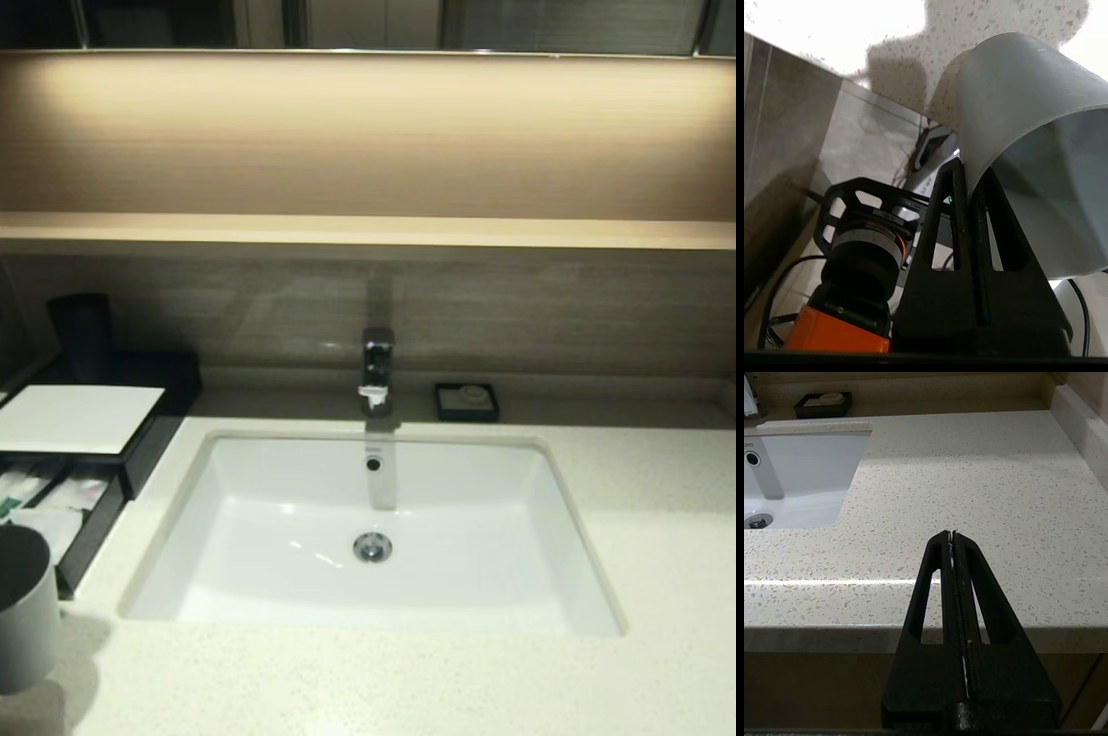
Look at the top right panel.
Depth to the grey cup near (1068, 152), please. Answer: Along the camera's viewing axis, the grey cup near (1068, 152) is 17.4 cm out.
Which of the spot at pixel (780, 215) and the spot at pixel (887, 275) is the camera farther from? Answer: For the spot at pixel (780, 215) versus the spot at pixel (887, 275), the deeper object is the spot at pixel (780, 215).
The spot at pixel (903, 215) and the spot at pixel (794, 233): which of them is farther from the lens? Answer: Depth comparison of the spot at pixel (903, 215) and the spot at pixel (794, 233): the farther is the spot at pixel (794, 233).
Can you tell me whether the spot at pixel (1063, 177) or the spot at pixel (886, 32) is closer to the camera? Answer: Of the spot at pixel (1063, 177) and the spot at pixel (886, 32), the one in front from the camera's view is the spot at pixel (1063, 177).
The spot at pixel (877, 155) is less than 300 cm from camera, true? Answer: yep
